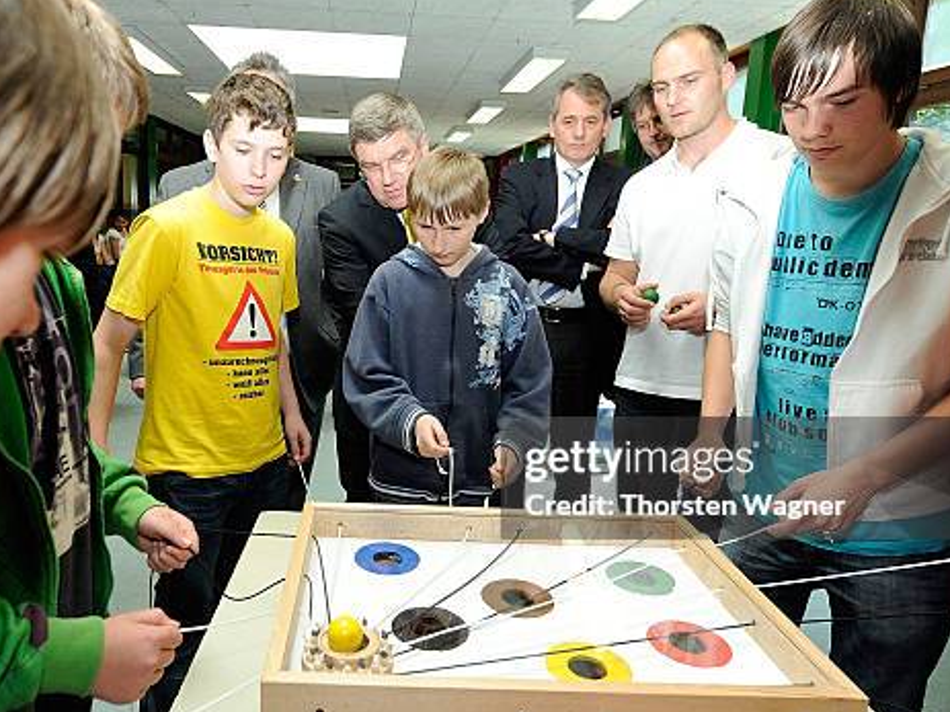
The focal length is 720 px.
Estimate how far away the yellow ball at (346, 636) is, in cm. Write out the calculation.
Edges: (326, 635), (366, 635)
Actual span ≈ 4.4 cm
Span in pixels = 366 - 326 = 40 px
Distance = focal length · actual span / span in pixels = 720 · 4.4 / 40 = 79.2 cm
